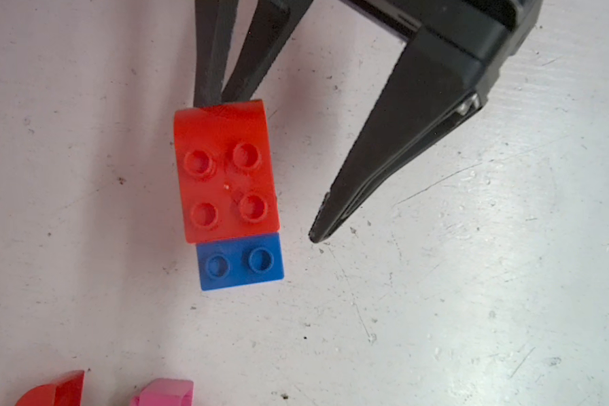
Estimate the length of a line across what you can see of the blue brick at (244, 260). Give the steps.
Actual size ≈ 3.1 cm
Endpoints: (198, 267), (281, 256)
Apparent size = √((281 − 198)² + (267 − 256)²) = 84 px
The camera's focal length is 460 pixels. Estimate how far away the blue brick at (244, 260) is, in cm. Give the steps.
Distance from the camera = focal length × actual size ÷ apparent size = 460 × 3.1 ÷ 84 = 17.0 cm
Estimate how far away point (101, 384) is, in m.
0.24
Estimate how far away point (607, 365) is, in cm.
24.9
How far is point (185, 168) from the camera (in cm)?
15.9
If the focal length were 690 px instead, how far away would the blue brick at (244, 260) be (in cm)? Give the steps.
Distance from the camera = focal length × actual size ÷ apparent size = 690 × 3.1 ÷ 84 = 25.5 cm
